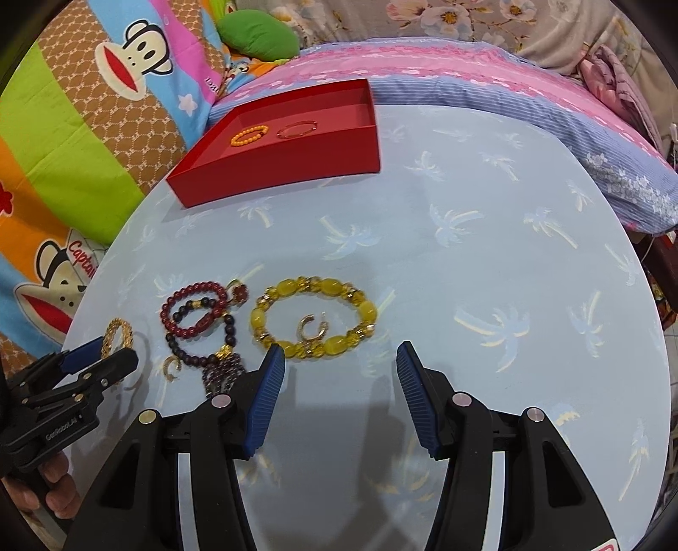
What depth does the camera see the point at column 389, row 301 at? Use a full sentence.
In camera coordinates, the point at column 389, row 301 has a depth of 16.1 cm.
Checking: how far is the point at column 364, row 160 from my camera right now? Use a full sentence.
The point at column 364, row 160 sits 22.6 cm from the camera.
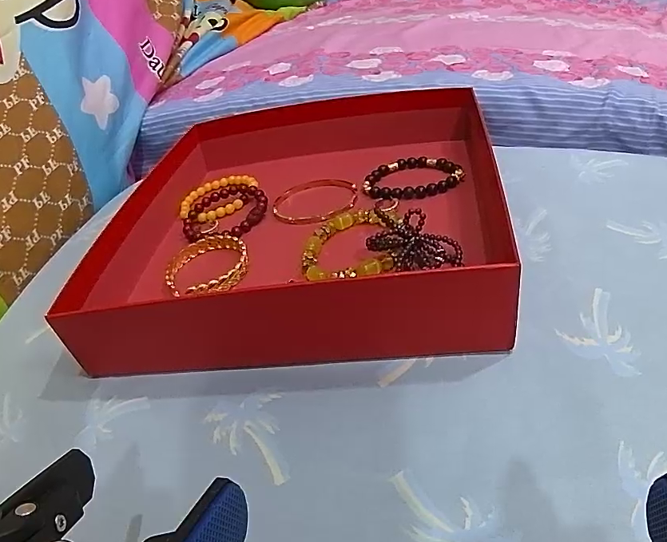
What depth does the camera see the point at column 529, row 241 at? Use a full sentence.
In camera coordinates, the point at column 529, row 241 has a depth of 27.4 cm.
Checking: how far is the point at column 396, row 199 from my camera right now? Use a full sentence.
The point at column 396, row 199 sits 33.5 cm from the camera.
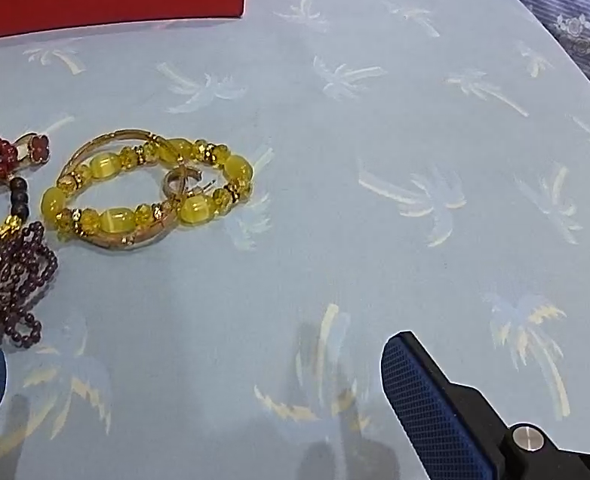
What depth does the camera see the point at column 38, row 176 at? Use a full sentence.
In camera coordinates, the point at column 38, row 176 has a depth of 18.3 cm.
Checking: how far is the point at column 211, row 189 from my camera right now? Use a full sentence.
The point at column 211, row 189 sits 19.0 cm from the camera.
